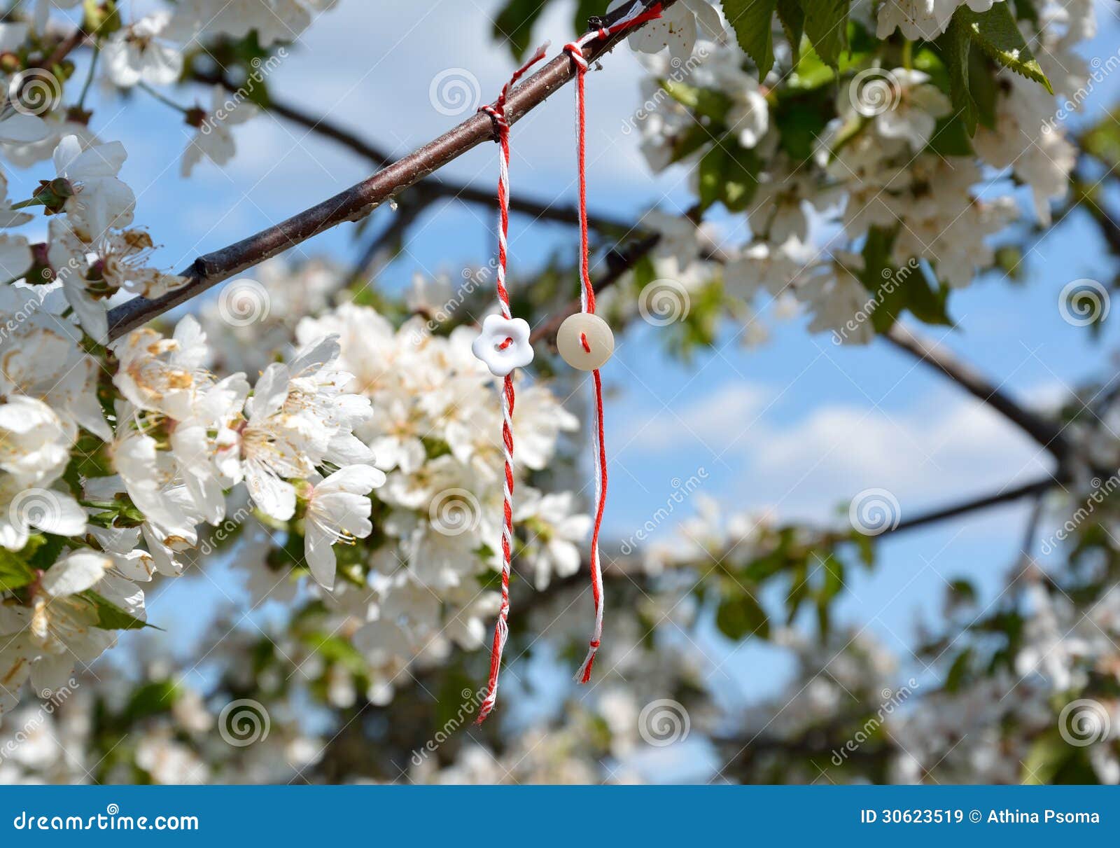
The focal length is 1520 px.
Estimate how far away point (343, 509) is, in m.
0.32
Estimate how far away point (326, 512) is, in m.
0.32
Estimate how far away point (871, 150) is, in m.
0.44
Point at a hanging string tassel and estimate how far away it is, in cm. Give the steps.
Location: (505, 358)
Opposite edges: (483, 717), (544, 45)
Size in the image = √((544 − 483)² + (717 − 45)²) = 675 px
True size ≈ 14.0 cm
Depth = focal length × true size ÷ size in the image = 1520 × 14.0 ÷ 675 = 31.5 cm
